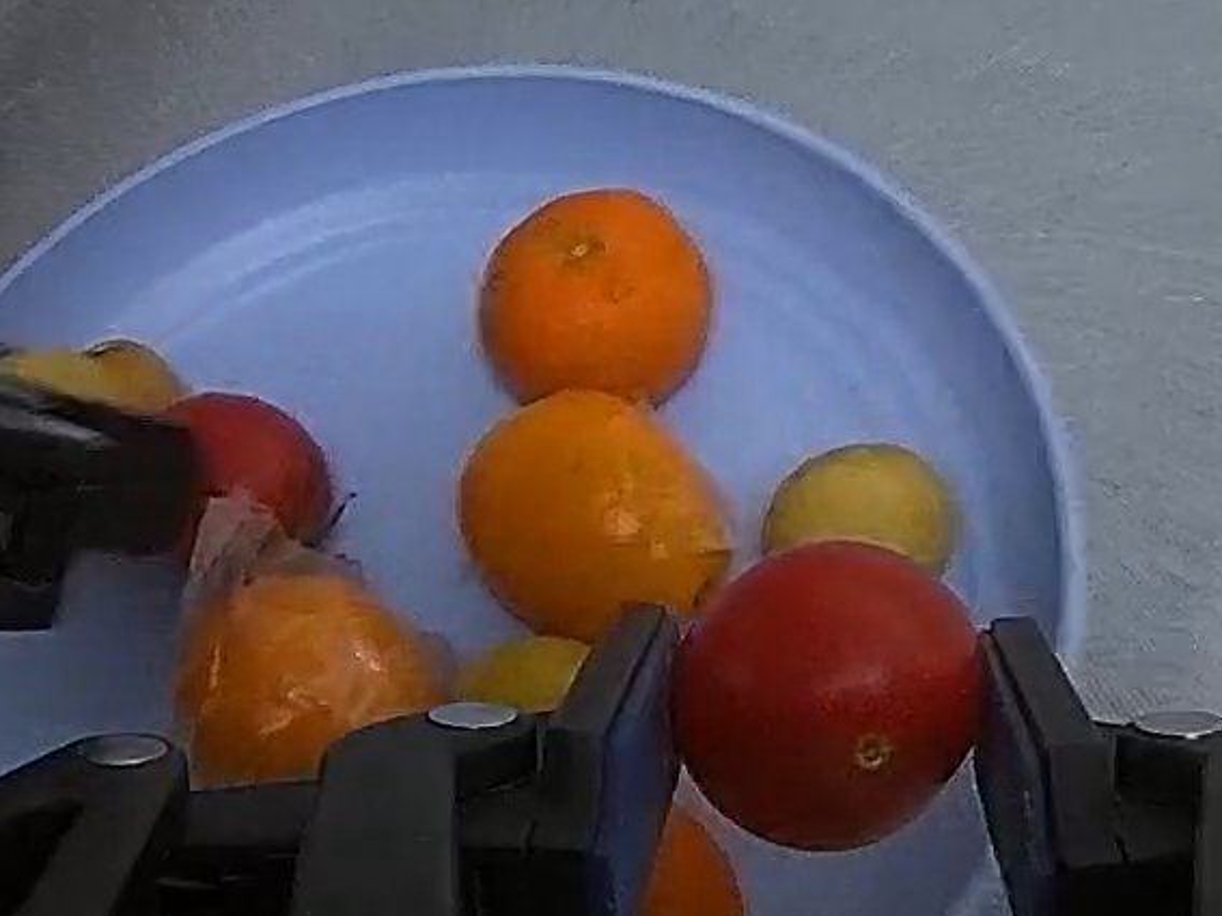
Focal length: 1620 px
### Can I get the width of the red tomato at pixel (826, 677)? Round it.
3 cm.

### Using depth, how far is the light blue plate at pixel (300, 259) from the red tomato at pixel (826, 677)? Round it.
19 cm.

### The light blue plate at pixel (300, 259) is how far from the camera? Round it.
28 cm.

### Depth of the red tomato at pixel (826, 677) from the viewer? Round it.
13 cm.

